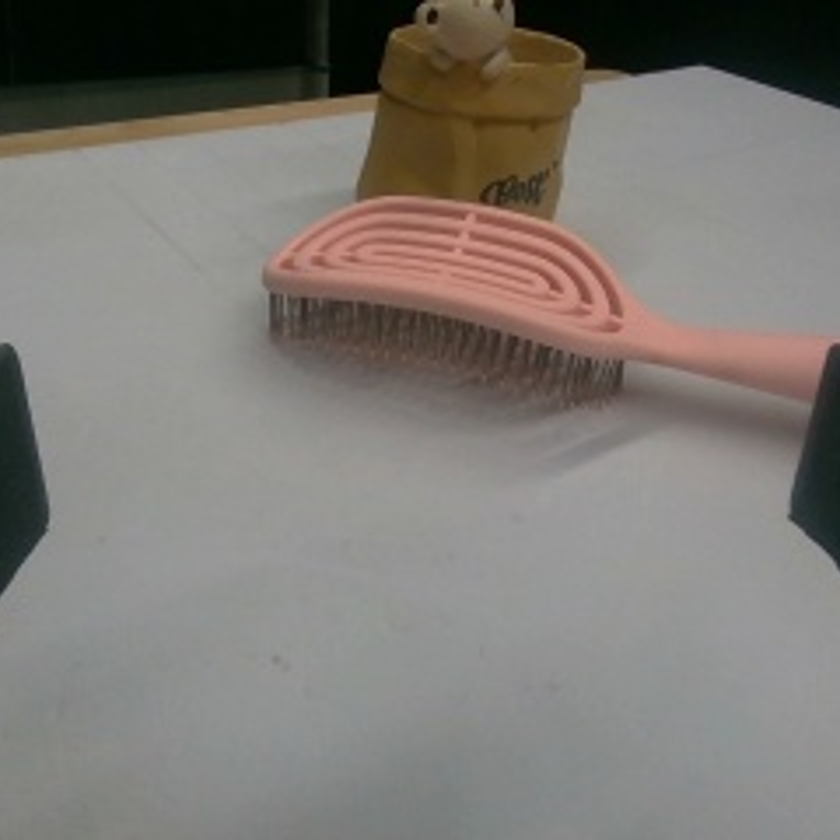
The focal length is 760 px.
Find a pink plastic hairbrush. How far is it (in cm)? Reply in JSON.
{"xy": [460, 285], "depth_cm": 23.0}
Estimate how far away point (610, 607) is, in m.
0.174
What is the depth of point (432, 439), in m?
0.218
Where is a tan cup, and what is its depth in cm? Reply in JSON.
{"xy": [467, 131], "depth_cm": 27.1}
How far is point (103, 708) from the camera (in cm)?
14.5
